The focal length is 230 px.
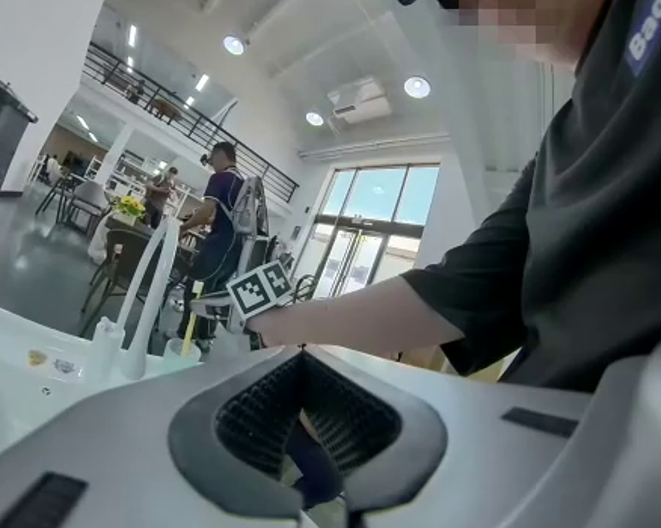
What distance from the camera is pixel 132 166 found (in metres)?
3.652

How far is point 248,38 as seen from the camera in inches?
142.07

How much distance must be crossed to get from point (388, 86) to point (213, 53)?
182.10 inches

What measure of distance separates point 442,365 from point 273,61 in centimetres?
755.7

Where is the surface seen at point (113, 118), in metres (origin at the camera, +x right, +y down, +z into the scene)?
(-4.716, -3.118, 3.040)

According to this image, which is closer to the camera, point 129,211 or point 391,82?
point 129,211

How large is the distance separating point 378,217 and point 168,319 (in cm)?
497.2

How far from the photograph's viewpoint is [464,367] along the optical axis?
299mm

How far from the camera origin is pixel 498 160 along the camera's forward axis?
1.980 m

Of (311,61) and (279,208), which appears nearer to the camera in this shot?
(311,61)

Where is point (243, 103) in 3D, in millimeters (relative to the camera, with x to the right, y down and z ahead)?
(-2360, -4529, 5162)

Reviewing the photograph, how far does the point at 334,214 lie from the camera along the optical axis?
6.486 m

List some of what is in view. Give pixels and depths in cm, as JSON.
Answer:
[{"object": "cup", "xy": [174, 352], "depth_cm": 40.6}]

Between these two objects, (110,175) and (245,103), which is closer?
(110,175)

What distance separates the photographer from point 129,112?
3150 mm

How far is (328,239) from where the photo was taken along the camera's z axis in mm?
6370

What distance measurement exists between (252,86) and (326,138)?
2.742m

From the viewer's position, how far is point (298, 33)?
348.4 cm
